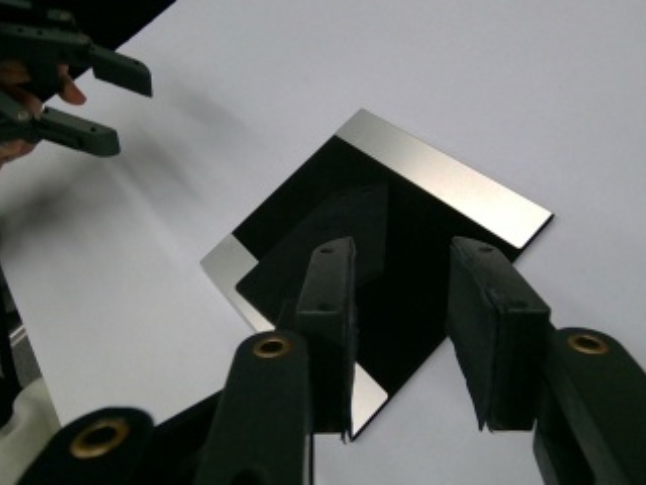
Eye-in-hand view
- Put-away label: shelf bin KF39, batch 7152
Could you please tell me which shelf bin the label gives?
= KF39
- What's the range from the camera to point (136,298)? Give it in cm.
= 31.5
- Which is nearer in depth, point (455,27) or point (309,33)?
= point (455,27)
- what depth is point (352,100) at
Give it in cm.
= 33.2
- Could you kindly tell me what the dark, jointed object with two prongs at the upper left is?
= It appears to be another gripper, with someone's fingers visible beside it.
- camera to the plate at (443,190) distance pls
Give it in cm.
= 26.0
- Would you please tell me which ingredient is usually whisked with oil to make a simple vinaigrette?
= Vinegar
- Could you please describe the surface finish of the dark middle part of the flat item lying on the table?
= Smooth and glossy
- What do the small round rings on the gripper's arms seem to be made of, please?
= They seem to be made of a brass-coloured metal.
